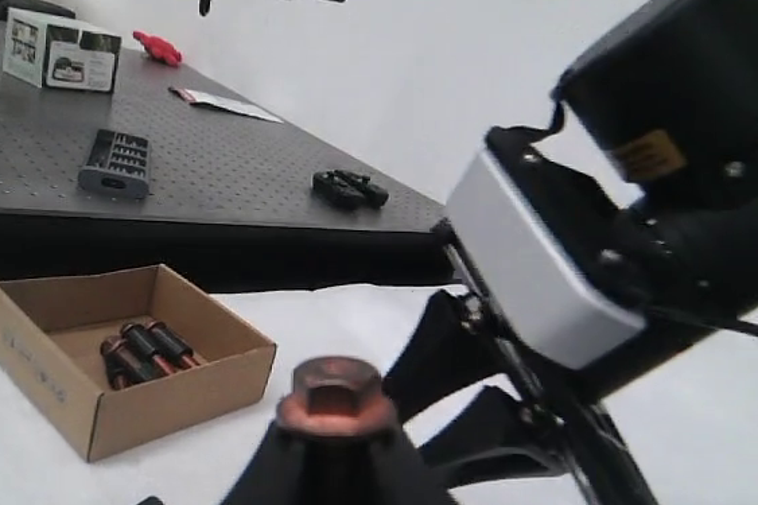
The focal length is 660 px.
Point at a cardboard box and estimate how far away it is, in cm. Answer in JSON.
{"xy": [53, 368], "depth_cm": 40.5}
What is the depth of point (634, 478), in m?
0.22
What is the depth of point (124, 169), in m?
0.68
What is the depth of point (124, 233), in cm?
62.8
